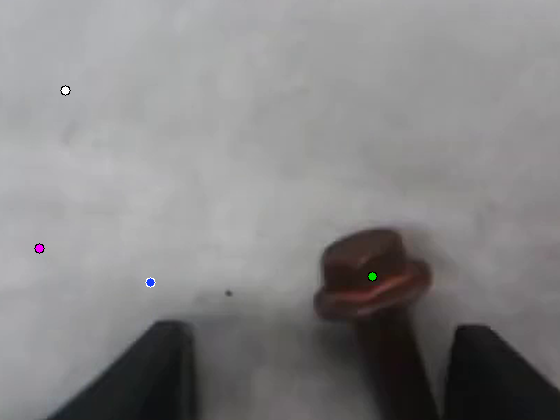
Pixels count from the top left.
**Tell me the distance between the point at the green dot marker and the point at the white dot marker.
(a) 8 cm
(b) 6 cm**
b

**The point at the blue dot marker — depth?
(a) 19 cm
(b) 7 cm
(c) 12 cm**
c

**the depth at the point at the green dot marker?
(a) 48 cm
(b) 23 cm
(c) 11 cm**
c

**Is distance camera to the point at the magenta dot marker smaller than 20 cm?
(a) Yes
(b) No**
a

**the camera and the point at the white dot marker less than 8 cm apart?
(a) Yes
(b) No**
b

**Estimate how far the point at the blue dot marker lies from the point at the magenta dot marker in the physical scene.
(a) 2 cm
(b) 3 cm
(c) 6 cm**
a

